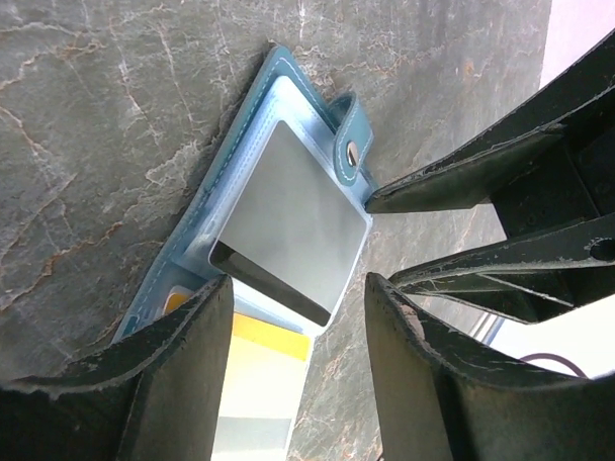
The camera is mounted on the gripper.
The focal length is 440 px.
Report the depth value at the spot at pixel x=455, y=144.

It's roughly 32 cm from the lens.

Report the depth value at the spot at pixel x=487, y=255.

It's roughly 17 cm from the lens.

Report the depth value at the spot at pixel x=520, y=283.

It's roughly 19 cm from the lens.

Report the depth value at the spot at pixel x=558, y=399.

It's roughly 4 cm from the lens.

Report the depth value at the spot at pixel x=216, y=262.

It's roughly 14 cm from the lens.

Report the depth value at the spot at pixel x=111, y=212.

It's roughly 12 cm from the lens.

